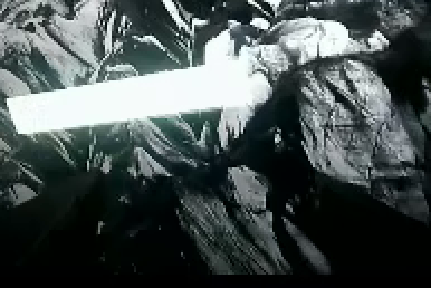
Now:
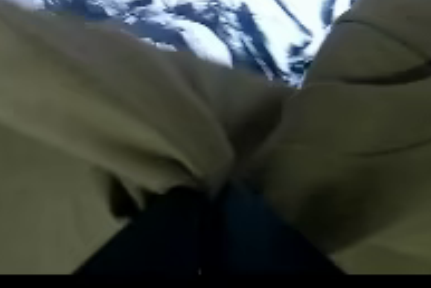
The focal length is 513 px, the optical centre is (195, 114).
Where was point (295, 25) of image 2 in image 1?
[78, 61]
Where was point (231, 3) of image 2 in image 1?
[24, 48]
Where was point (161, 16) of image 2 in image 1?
out of view
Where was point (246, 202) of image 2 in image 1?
on the gripper
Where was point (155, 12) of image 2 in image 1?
out of view
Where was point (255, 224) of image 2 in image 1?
on the gripper
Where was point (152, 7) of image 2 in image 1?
out of view
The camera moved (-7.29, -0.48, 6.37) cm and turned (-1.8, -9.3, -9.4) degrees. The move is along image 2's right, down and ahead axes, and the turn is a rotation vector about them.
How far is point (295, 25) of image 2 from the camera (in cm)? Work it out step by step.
In image 1: (78, 61)
Lens distortion: small
Corrected for the turn = (78, 61) rotated by (1.8, 9.3, 9.4) degrees = (174, 35)
Disparity in x = 174 - 295 = -121 px
Pixels from centre = 174 - 195 = -21 px
Depth = (focal length * move right - pixels from centre * move ahead) / disparity = (513 * (-7.29) - (-21) * 6.37) / (-121) = (-3739.77 - (-133.77)) / (-121) = -3606 / (-121) = 29.8 cm
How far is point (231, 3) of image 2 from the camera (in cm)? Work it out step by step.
In image 1: (24, 48)
Lens distortion: small
Corrected for the turn = (24, 48) rotated by (1.8, 9.3, 9.4) degrees = (125, 15)
Disparity in x = 125 - 231 = -106 px
Pixels from centre = 125 - 195 = -70 px
Depth = (focal length * move right - pixels from centre * move ahead) / disparity = (513 * (-7.29) - (-70) * 6.37) / (-106) = (-3739.77 - (-445.9)) / (-106) = -3293.87 / (-106) = 31.1 cm
